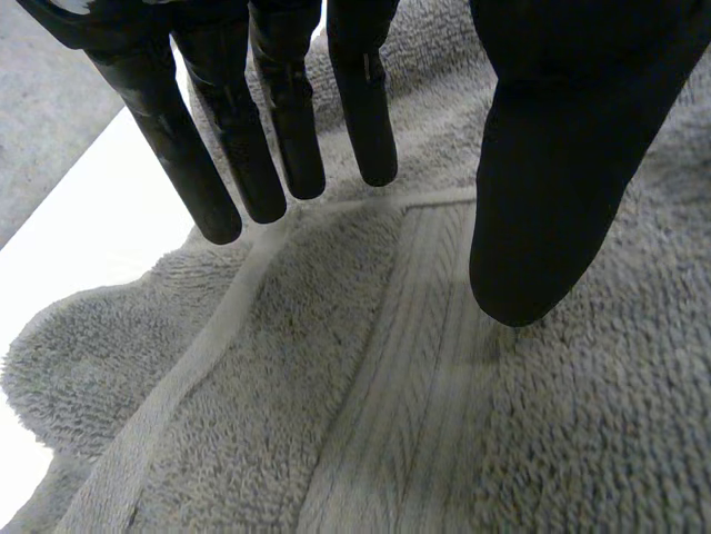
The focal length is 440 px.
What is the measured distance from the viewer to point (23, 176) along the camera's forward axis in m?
0.511

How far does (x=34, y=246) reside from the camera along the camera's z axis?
44.2 centimetres

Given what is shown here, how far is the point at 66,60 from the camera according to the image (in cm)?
56.8

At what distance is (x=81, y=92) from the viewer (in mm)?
580

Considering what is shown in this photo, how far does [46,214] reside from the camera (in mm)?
484

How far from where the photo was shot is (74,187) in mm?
503

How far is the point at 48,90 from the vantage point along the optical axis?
1.787 feet

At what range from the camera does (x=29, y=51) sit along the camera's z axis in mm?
533
